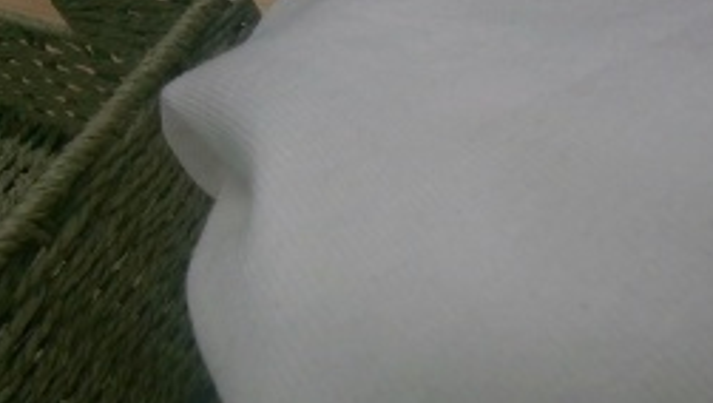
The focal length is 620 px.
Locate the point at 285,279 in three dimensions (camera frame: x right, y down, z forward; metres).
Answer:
(-0.007, 0.008, 0.065)

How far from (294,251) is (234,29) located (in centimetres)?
14.2

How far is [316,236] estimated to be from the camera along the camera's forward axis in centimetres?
6.6

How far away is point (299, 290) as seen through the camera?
0.065 meters

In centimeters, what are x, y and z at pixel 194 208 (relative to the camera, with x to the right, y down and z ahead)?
(-4.8, 0.3, 19.6)

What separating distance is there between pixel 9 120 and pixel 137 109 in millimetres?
201

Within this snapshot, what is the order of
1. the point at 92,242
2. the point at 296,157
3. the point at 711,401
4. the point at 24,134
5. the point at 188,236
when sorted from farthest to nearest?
the point at 24,134
the point at 188,236
the point at 92,242
the point at 296,157
the point at 711,401

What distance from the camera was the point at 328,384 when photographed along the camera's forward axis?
61 mm

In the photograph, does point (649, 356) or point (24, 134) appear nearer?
point (649, 356)

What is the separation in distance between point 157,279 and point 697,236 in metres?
0.162

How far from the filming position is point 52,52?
0.903 feet

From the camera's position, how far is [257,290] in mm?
66

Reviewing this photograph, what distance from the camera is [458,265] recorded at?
60 mm

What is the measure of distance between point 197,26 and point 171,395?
0.116 m

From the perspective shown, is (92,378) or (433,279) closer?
(433,279)

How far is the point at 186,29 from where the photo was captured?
176mm

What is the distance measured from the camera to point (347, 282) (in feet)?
0.207

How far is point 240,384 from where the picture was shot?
0.218 feet

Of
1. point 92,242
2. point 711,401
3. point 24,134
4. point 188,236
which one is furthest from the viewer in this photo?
point 24,134

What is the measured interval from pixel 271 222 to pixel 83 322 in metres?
0.119

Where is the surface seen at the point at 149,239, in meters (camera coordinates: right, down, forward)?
(-0.057, 0.011, 0.183)

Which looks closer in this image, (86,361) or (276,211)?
(276,211)
